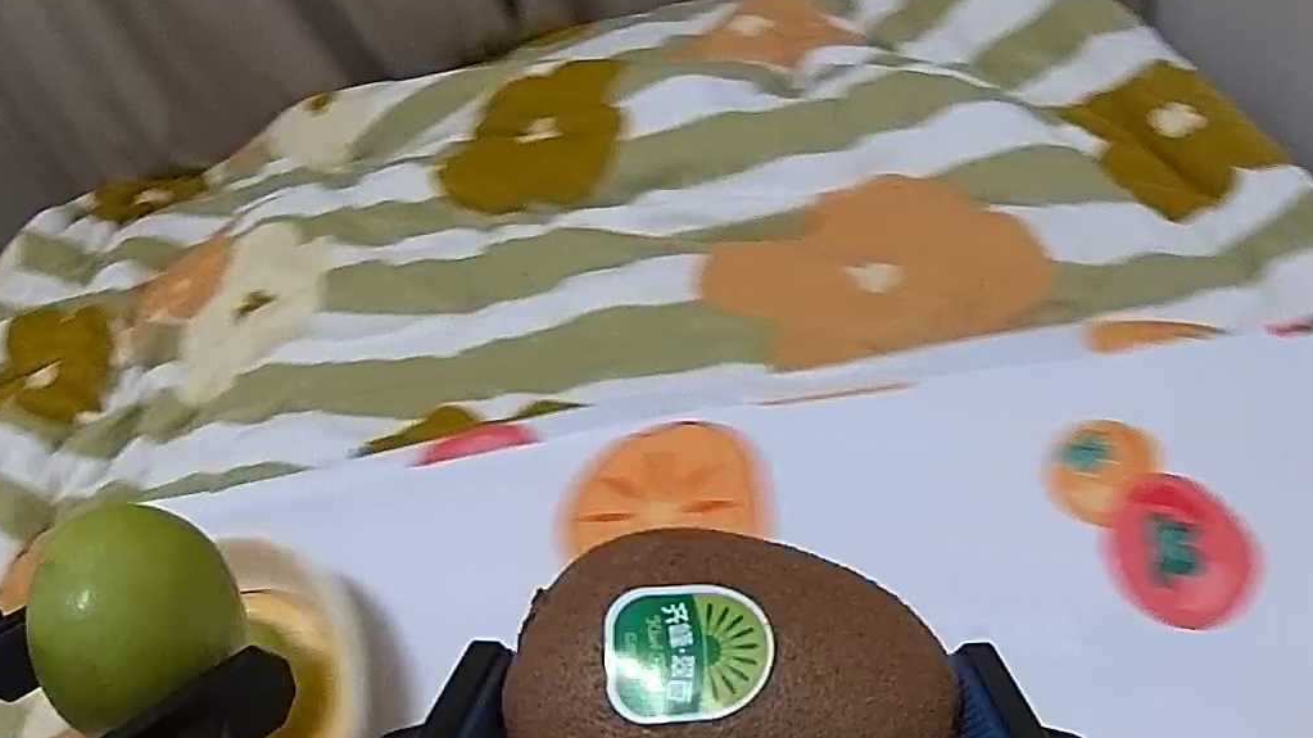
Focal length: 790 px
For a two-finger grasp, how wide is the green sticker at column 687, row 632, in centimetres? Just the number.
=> 2.1
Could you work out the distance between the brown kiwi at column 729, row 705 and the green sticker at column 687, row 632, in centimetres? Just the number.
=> 1.1
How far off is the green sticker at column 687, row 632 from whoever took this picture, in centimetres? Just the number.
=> 9.4
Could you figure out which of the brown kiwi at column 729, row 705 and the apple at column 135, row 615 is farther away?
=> apple
